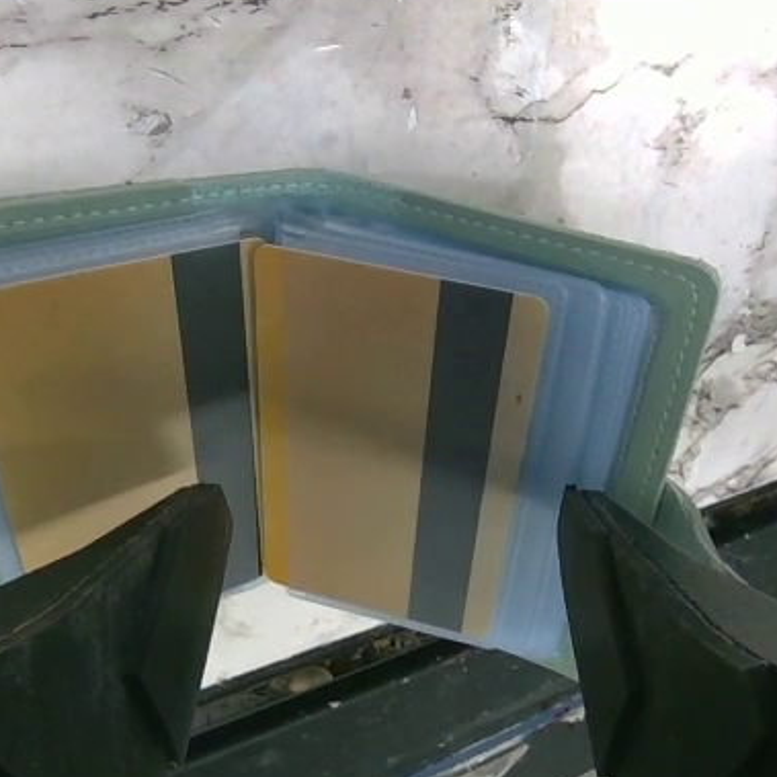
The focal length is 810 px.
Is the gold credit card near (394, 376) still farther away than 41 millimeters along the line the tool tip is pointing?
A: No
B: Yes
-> A
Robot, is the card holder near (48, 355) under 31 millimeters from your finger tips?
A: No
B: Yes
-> A
